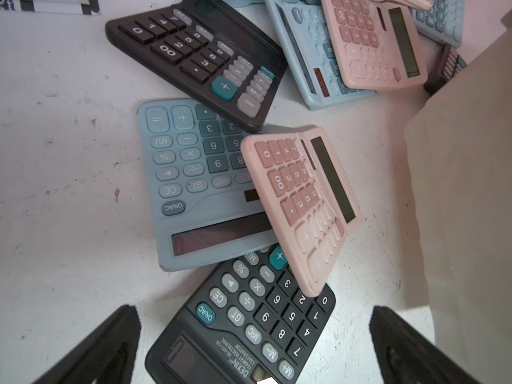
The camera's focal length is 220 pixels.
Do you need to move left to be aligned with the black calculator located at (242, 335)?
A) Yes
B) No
A) Yes
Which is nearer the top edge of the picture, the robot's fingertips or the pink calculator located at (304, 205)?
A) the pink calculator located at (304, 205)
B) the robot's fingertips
A) the pink calculator located at (304, 205)
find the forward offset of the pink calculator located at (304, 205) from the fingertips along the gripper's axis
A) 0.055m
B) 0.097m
B) 0.097m
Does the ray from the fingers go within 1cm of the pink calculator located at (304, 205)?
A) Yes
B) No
B) No
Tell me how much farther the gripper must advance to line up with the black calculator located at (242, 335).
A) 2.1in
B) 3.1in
A) 2.1in
